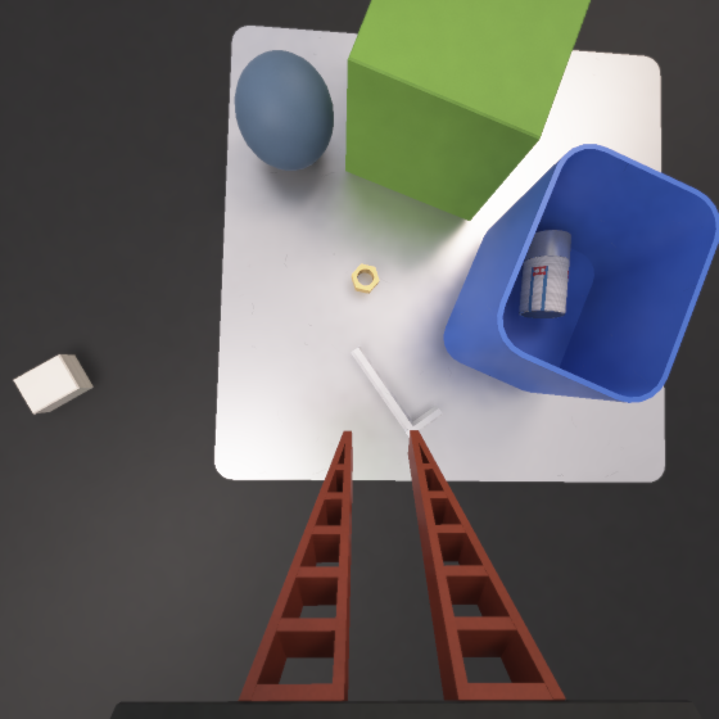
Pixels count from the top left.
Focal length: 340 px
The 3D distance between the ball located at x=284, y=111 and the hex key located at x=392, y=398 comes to 17.1 centimetres.
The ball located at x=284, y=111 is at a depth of 17.4 centimetres.
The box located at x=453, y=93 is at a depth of 14.7 centimetres.
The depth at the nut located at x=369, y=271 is 22.1 centimetres.
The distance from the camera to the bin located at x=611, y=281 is 21.2 centimetres.
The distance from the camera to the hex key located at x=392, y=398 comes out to 21.7 centimetres.
